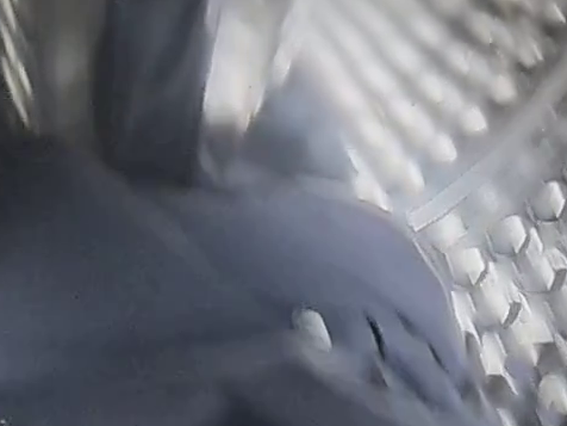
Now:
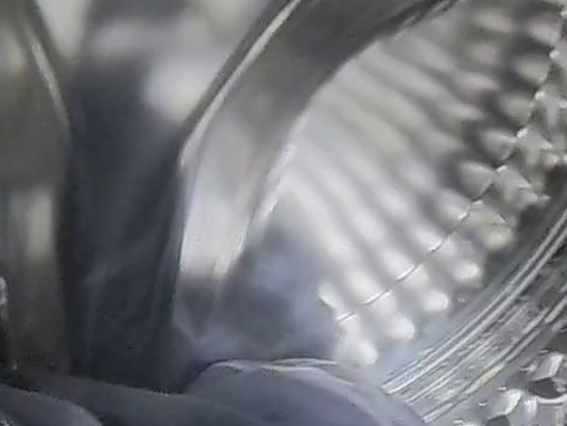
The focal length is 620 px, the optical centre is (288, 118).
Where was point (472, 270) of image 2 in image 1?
[478, 117]
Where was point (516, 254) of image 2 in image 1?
[520, 103]
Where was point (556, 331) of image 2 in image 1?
[559, 169]
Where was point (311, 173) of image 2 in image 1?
[323, 27]
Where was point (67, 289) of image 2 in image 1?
[101, 136]
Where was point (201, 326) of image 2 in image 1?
[224, 164]
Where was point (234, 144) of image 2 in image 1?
out of view
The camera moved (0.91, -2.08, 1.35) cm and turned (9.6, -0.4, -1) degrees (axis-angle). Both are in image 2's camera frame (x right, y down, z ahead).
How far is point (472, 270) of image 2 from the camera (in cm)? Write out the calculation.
Same point in image 1: (478, 117)
Lens distortion: too large to triangulate
Depth by eye ~ 28.1 cm
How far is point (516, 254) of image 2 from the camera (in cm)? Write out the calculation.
Same point in image 1: (520, 103)
Lens distortion: too large to triangulate
Depth by eye ~ 28.4 cm
